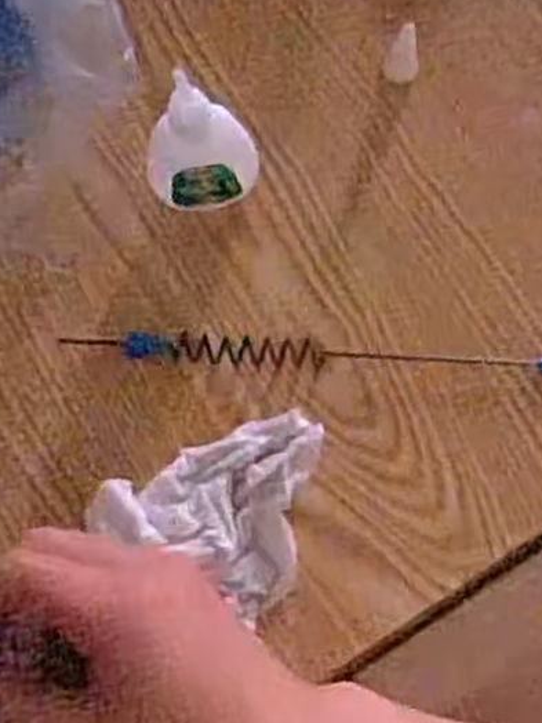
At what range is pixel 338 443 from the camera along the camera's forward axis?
415 mm

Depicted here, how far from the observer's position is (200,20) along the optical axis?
46.0 cm

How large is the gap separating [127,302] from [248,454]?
0.264 ft

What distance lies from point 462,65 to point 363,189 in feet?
0.233

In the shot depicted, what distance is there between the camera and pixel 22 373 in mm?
430

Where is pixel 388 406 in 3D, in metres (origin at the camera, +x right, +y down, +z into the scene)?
(0.046, 0.018, 0.419)

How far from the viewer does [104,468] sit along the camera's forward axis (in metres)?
0.419

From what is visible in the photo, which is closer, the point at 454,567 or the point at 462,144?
the point at 454,567

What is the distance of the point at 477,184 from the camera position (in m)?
0.440

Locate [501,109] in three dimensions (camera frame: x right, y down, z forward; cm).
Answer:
(9.7, -10.6, 44.7)

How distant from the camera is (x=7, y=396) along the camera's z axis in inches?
16.86

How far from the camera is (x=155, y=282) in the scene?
1.417 feet

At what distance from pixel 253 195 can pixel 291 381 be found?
0.079 meters

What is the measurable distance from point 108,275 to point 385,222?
114 millimetres

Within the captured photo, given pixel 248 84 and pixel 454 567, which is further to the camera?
pixel 248 84

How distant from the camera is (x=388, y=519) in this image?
407 millimetres

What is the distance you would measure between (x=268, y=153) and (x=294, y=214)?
0.096 ft

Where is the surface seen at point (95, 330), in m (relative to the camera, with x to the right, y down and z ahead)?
(-0.070, -0.013, 0.431)

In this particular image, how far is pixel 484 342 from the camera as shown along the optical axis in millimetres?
424

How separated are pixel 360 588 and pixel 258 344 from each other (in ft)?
0.335
